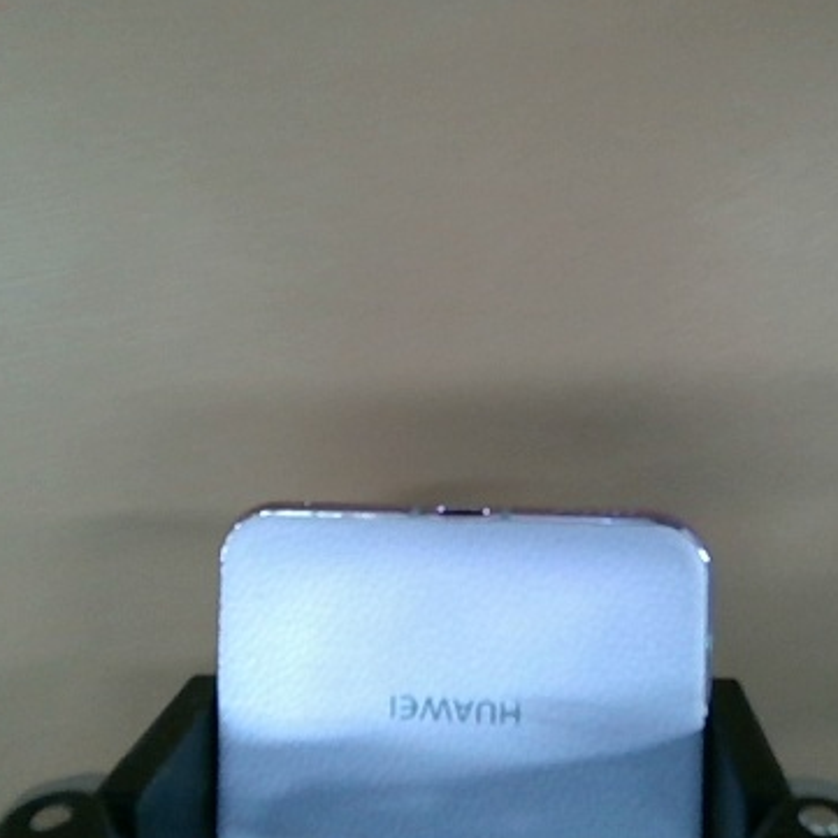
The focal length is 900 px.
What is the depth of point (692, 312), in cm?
21.6
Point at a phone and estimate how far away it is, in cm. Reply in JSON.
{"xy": [463, 692], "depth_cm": 13.2}
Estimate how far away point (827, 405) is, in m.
0.22
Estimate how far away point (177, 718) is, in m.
0.14
